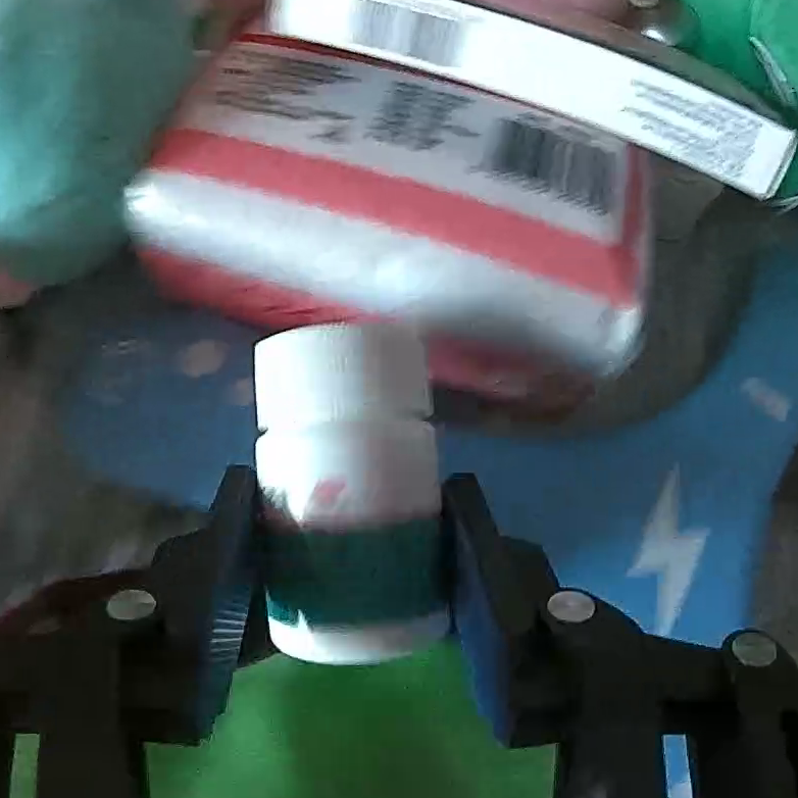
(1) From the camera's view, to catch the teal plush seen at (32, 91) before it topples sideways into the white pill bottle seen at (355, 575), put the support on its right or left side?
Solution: right
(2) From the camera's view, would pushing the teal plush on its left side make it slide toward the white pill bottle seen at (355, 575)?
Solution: yes
